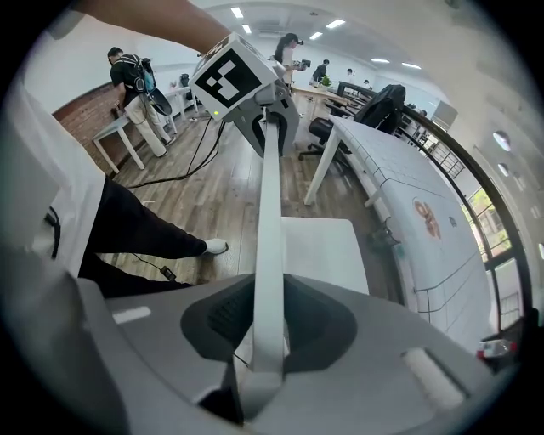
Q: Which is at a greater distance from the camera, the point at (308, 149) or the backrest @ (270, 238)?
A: The point at (308, 149), by depth.
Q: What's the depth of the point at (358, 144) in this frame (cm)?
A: The point at (358, 144) sits about 41.1 cm away.
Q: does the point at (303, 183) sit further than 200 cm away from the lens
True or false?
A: False.
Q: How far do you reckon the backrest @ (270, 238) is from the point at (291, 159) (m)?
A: I get 1.676 m.
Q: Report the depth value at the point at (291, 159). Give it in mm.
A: Looks like 1597 mm.
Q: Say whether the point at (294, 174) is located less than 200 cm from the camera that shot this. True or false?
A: True.
